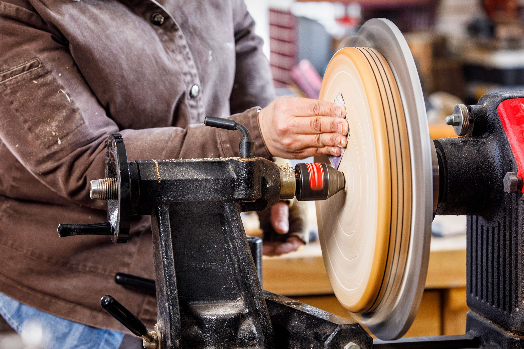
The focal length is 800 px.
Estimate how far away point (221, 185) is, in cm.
104.1
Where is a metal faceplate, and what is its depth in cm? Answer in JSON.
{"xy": [419, 175], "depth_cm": 101.2}
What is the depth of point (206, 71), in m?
1.474
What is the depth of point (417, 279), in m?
1.022
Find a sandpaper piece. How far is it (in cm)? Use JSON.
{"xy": [333, 157], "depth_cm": 120.8}
